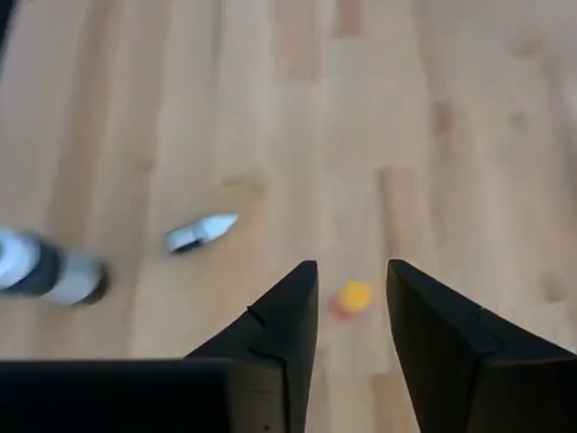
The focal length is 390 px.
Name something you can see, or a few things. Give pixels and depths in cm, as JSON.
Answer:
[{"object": "dark jar", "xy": [37, 271], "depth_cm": 22.0}, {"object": "small bottle", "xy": [200, 233], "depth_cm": 28.6}]

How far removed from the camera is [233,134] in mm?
330

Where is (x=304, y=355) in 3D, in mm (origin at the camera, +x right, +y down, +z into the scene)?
(3, 28, 80)

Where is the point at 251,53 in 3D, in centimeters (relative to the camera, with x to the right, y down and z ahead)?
(-3.2, -14.7, 35.6)

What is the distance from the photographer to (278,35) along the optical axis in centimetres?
36.1

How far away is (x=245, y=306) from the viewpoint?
0.286 meters

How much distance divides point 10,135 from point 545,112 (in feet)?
1.484

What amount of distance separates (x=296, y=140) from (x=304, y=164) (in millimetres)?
23

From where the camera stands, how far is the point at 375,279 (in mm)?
288

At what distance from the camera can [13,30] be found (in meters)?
0.369

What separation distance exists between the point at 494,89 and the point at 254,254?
0.256 m

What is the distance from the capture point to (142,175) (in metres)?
0.321

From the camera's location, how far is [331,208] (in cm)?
30.7

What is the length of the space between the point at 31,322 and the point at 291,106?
0.827 feet

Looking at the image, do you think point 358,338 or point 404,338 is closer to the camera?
point 404,338

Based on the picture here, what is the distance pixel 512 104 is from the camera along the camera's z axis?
330mm

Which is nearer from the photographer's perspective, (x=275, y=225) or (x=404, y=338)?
(x=404, y=338)

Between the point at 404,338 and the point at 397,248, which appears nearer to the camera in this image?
the point at 404,338
